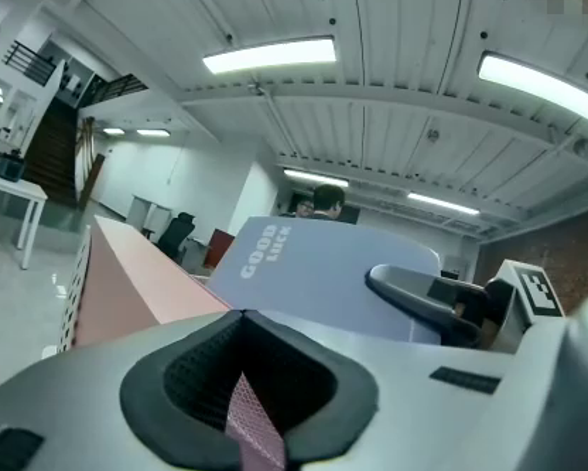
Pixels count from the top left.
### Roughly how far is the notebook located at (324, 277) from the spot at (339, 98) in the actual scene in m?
2.26 m

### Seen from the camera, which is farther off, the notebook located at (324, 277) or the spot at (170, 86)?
the spot at (170, 86)

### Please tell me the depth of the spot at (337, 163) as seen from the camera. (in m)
3.85 m

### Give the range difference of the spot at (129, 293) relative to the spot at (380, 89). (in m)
-1.71 m

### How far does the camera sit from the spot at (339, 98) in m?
1.92 m

